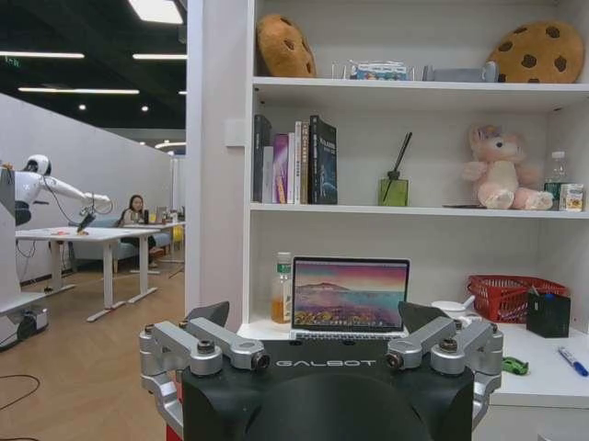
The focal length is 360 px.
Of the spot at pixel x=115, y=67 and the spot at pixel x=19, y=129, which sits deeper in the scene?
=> spot at pixel x=115, y=67
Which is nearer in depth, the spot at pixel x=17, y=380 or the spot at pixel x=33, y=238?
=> spot at pixel x=17, y=380
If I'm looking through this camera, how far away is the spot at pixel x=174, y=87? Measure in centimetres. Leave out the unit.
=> 606
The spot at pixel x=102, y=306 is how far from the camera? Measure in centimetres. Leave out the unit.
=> 367
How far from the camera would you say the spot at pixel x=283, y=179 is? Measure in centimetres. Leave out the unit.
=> 107
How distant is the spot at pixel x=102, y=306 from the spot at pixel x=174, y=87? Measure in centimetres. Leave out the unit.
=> 395
